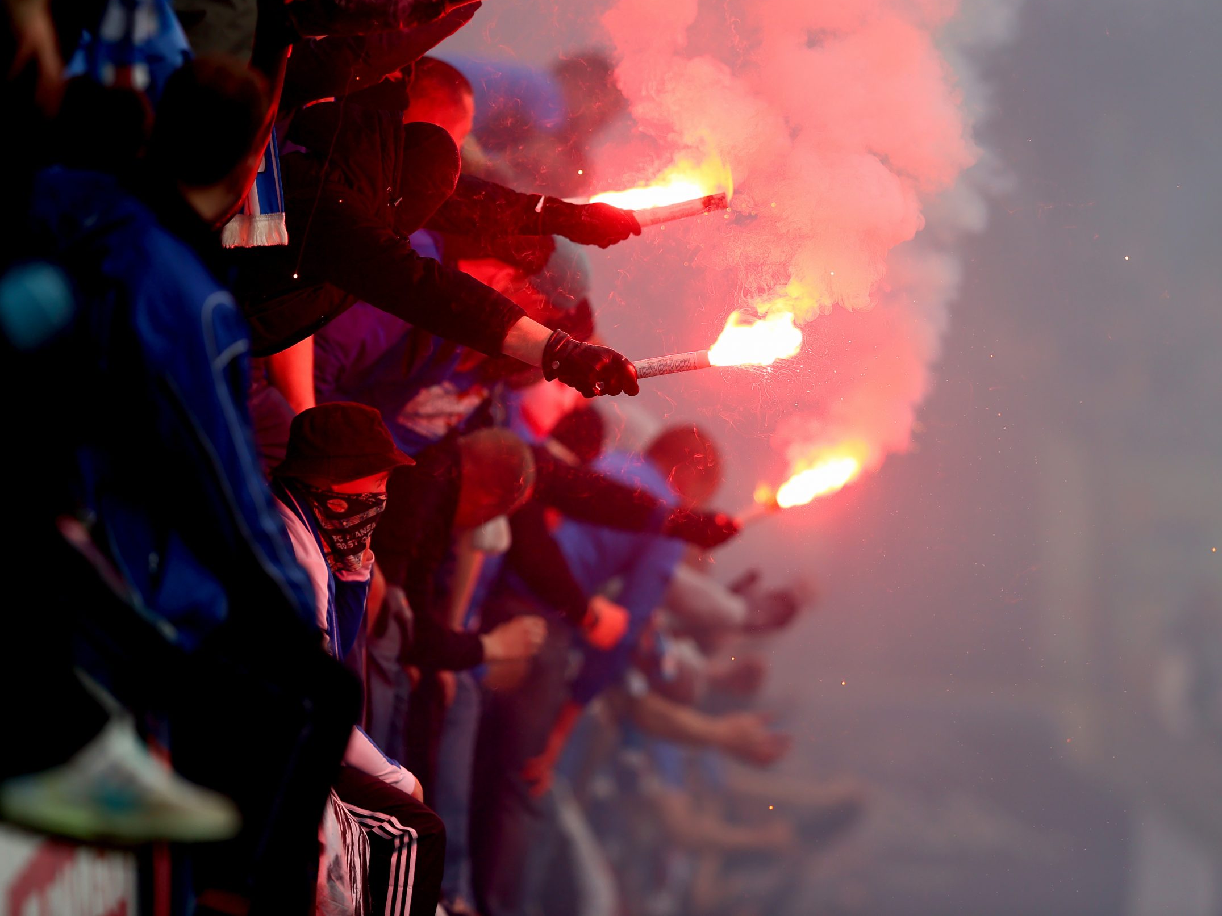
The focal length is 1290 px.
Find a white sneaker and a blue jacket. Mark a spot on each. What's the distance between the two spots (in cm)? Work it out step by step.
White sneaker: pixel (116, 795), depth ~ 158.2 cm
Blue jacket: pixel (163, 409), depth ~ 164.5 cm
Gap across the image ~ 47.6 cm
Depth gap = 164.5 - 158.2 = 6.3 cm
Straight-line distance = sqrt(gap across the image**2 + depth gap**2) = sqrt(47.6**2 + 6.3**2) = 48.0 cm
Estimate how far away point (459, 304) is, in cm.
243.9
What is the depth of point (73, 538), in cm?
164.2
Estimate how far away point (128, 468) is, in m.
1.677
